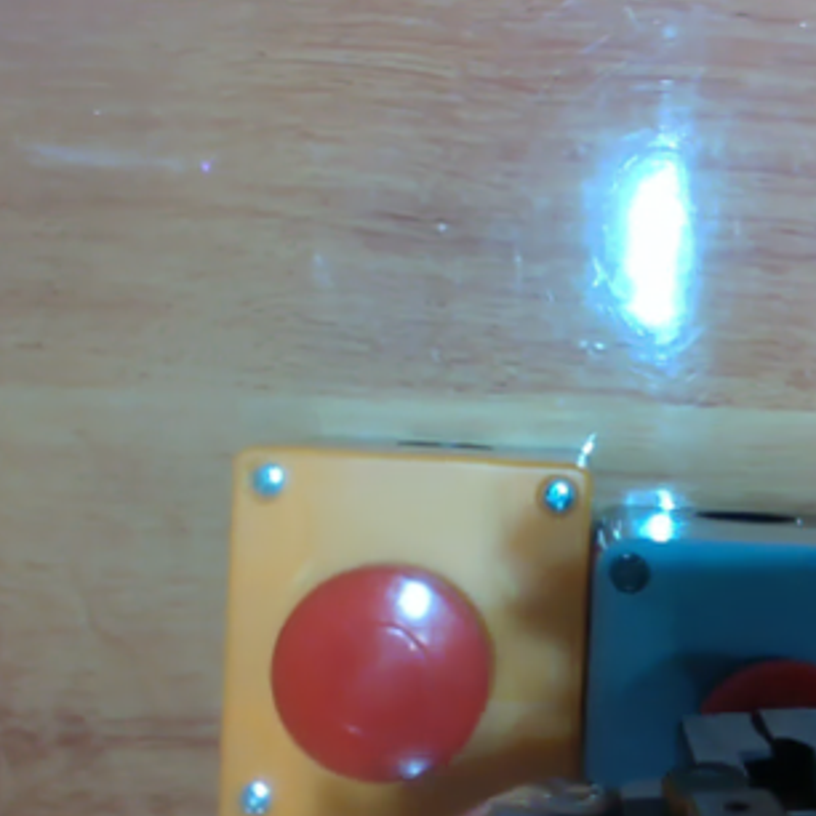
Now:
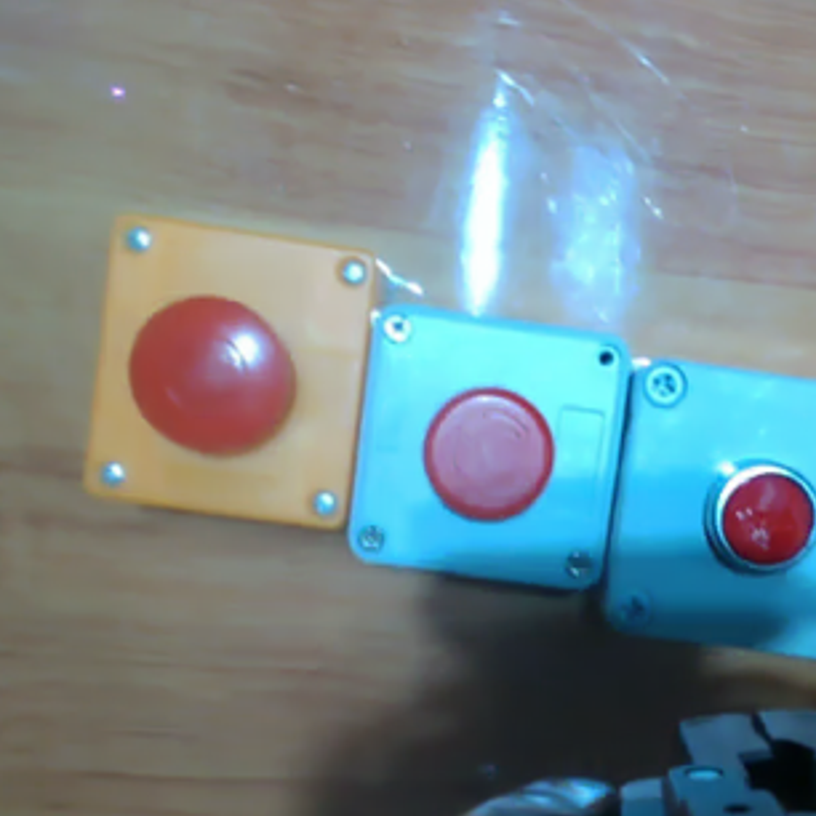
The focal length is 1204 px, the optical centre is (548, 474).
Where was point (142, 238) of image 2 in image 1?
[274, 477]
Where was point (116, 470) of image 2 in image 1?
[259, 791]
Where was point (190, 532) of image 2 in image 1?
hidden
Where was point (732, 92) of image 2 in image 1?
out of view
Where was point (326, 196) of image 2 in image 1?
[494, 359]
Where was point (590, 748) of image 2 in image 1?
out of view
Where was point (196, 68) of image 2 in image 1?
[316, 214]
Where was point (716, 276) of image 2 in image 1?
out of view
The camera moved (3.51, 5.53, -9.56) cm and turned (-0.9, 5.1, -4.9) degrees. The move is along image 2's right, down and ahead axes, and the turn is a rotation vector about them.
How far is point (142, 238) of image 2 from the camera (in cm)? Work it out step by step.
In image 1: (274, 477)
Lens distortion: small
Without the rotation = (274, 477) rotated by (0.9, -5.1, 4.9) degrees = (160, 429)
Shift in y = 429 - 238 = 191 px
Pixels from centre = 429 - 474 = -45 px
Depth = (focal length * move down - pixels from centre * move ahead) / shift = (1204 * 5.53 - (-45) * (-9.56)) / 191 = (6658.12 - 430.2) / 191 = 6227.92 / 191 = 32.6 cm
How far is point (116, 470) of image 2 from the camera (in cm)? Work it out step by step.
In image 1: (259, 791)
Lens distortion: small
Without the rotation = (259, 791) rotated by (0.9, -5.1, 4.9) degrees = (118, 748)
Shift in y = 748 - 470 = 278 px
Pixels from centre = 748 - 474 = 274 px
Depth = (focal length * move down - pixels from centre * move ahead) / shift = (1204 * 5.53 - 274 * (-9.56)) / 278 = (6658.12 - (-2619.44)) / 278 = 9277.56 / 278 = 33.4 cm
